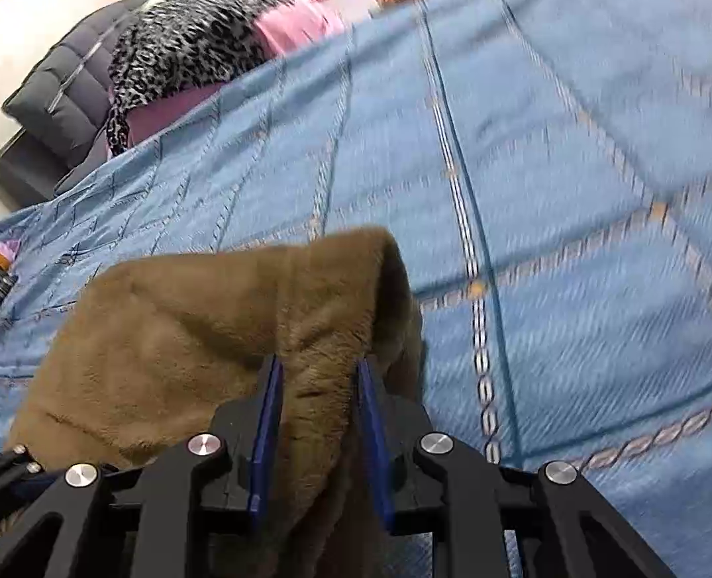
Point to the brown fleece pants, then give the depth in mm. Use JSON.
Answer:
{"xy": [189, 349], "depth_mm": 183}

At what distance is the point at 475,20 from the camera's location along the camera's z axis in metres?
0.487

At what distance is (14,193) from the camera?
1.108m

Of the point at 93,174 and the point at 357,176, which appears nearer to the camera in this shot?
the point at 357,176

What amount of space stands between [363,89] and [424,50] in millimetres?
111

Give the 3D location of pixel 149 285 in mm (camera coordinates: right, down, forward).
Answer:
(-124, -1, 224)

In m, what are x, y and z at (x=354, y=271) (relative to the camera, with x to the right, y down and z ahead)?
(-0.001, -0.007, 0.162)

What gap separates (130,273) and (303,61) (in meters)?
0.549

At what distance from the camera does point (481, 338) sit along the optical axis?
0.717ft

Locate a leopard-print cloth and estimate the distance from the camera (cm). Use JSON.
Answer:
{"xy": [183, 43], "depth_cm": 94.2}

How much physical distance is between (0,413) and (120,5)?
247.8cm

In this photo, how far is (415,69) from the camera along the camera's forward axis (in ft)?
1.593

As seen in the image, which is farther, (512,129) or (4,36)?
(4,36)

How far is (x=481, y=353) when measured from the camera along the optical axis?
0.691ft

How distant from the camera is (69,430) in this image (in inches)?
7.37

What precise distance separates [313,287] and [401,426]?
8.2cm

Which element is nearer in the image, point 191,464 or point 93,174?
point 191,464

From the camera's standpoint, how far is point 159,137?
2.262ft

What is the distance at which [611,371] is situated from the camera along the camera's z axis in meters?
0.166
